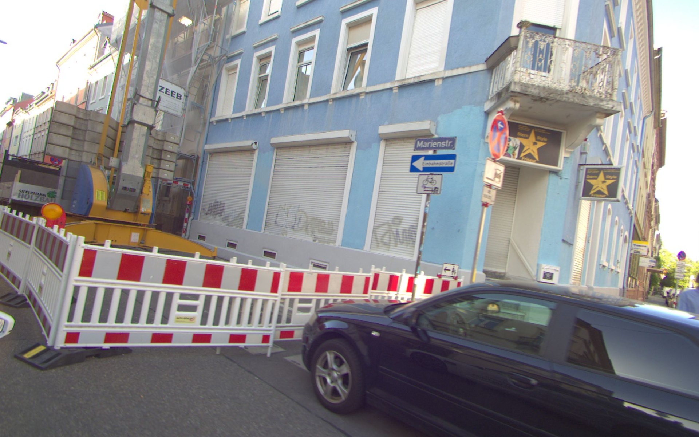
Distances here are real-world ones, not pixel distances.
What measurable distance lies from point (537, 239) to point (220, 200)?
414 inches

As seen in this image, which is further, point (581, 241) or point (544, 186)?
point (581, 241)

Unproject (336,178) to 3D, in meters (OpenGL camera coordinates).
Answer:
(-0.38, 1.27, -9.47)

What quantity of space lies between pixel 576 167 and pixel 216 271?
889cm

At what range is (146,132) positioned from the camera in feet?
30.8

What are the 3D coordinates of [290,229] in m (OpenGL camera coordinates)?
(-1.75, -0.05, -10.43)

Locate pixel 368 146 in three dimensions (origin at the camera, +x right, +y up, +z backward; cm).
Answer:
(45, 196, -890)

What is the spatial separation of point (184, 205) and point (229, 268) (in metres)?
7.48

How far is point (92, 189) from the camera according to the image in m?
9.05

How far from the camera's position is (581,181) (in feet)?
26.4

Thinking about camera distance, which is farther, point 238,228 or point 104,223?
point 238,228

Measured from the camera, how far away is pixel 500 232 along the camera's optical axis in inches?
325

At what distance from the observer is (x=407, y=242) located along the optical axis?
7.81 m

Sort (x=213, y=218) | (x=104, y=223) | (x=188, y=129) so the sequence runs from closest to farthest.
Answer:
(x=104, y=223) < (x=213, y=218) < (x=188, y=129)

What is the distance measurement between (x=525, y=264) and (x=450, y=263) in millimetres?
2408

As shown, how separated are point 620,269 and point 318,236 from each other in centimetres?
1473

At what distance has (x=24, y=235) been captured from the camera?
16.4 feet

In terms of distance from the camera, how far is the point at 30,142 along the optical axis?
45.8 meters

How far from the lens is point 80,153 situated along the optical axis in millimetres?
10127

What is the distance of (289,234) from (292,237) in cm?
13

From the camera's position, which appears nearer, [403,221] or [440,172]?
[440,172]

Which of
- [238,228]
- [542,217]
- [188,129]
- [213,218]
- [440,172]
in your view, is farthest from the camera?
[188,129]

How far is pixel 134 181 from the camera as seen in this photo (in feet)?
30.5
